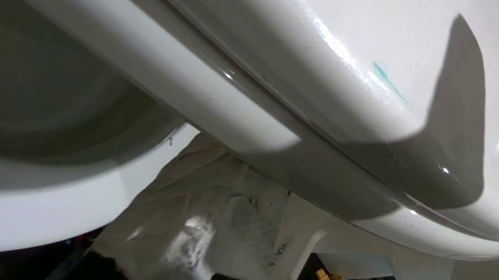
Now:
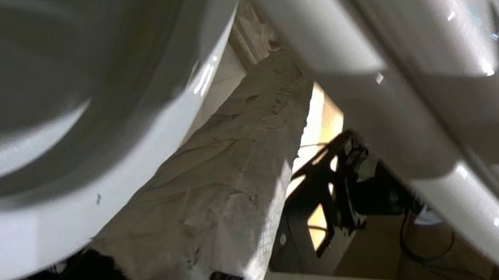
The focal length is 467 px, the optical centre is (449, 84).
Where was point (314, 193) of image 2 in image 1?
hidden
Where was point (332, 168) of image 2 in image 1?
hidden
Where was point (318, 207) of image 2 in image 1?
hidden
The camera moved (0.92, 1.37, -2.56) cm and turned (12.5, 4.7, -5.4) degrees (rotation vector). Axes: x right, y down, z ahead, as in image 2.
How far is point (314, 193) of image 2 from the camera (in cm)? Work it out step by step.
Same point in image 1: hidden, so can't triangulate
Estimated depth ~ 61.6 cm
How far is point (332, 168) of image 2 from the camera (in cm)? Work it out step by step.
Same point in image 1: hidden, so can't triangulate
Estimated depth ~ 64.5 cm
